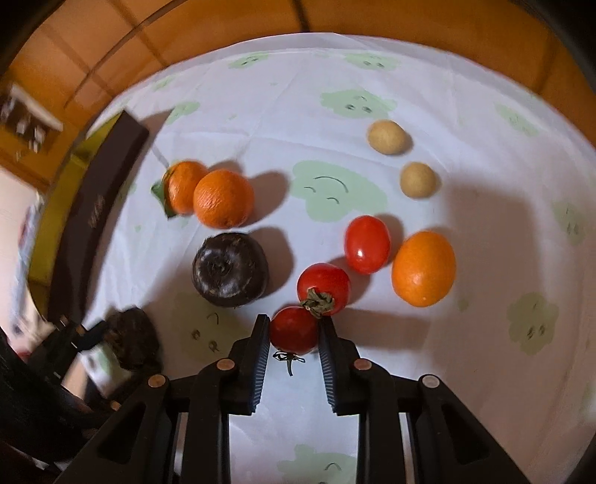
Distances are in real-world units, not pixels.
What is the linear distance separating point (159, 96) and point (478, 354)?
1.657ft

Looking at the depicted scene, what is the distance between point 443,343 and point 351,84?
229mm

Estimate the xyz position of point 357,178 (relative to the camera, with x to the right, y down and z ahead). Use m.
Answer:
(0.043, -0.055, 0.143)

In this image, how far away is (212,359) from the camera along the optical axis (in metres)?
0.129

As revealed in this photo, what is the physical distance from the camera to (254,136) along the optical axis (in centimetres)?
17.2

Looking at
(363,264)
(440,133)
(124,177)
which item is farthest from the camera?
(124,177)

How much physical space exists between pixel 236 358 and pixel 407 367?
90 millimetres

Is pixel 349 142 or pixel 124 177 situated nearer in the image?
pixel 349 142

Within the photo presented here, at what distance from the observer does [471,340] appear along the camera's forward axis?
9.8 centimetres

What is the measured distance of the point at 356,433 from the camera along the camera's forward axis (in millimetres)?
99

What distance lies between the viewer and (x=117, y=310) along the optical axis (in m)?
0.158

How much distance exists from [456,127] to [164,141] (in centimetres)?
29.5

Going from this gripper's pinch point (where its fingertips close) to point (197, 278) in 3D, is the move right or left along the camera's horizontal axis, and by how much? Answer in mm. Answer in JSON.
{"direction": "left", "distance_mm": 54}

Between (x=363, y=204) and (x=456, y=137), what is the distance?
0.111m

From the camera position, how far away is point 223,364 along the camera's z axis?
77 millimetres

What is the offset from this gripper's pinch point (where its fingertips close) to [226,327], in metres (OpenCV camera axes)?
(-0.042, 0.005, 0.004)

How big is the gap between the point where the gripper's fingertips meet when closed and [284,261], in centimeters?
3.7

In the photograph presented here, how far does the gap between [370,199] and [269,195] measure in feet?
0.223

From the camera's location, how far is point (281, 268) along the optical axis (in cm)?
13.7

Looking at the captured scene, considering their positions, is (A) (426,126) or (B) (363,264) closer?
(B) (363,264)

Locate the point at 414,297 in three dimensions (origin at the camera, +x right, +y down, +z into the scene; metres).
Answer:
(0.058, 0.018, 0.097)

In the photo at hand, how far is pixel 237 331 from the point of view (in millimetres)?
131

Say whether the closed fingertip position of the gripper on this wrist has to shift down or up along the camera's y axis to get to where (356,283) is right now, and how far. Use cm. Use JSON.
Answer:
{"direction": "up", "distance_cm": 2.4}

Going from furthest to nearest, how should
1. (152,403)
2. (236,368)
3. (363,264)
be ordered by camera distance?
1. (363,264)
2. (236,368)
3. (152,403)

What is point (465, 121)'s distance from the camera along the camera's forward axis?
0.133 meters

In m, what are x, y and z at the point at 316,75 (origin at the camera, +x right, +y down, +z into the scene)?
(0.025, -0.193, 0.182)
